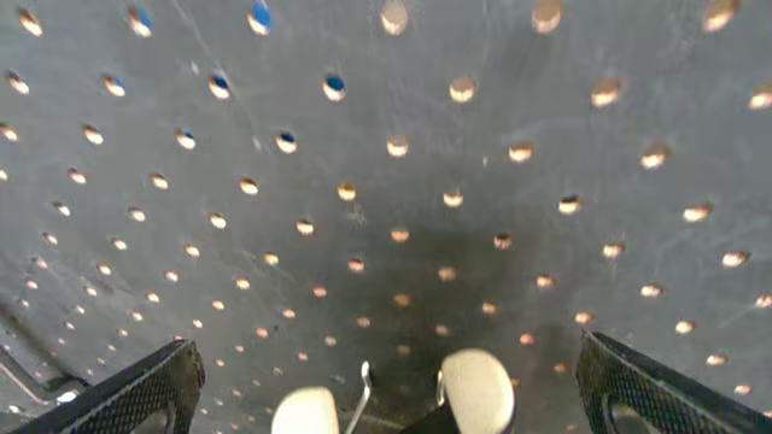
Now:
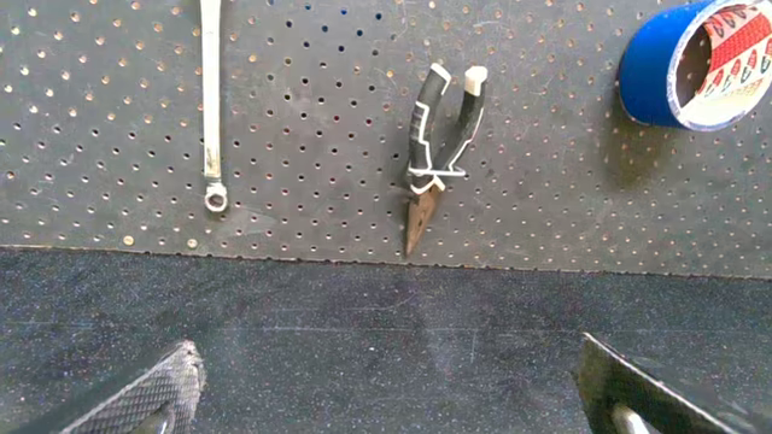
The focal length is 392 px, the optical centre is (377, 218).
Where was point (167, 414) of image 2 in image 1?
on the gripper
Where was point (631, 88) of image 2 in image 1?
out of view
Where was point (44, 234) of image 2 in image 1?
out of view
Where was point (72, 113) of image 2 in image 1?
out of view
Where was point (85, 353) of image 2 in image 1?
out of view
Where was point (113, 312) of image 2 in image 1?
out of view
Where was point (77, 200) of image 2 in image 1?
out of view
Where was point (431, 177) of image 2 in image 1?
out of view
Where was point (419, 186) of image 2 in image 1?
out of view
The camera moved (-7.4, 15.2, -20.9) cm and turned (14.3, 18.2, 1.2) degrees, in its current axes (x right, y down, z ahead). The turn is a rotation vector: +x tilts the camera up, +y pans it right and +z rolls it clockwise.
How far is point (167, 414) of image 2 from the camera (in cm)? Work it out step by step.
In image 1: it moves with the camera, so can't triangulate
Depth by eye ≈ 8.8 cm
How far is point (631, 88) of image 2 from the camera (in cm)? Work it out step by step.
In image 1: out of view, so can't triangulate
Depth by eye ≈ 31.8 cm
